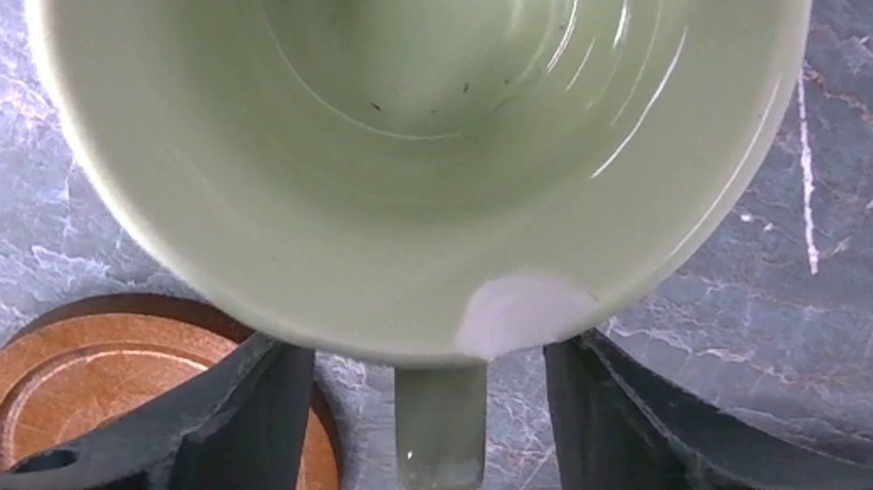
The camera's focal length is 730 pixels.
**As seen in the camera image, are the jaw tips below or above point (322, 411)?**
above

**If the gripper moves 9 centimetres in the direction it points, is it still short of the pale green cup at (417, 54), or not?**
no

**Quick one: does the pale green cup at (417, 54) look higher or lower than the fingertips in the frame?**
higher

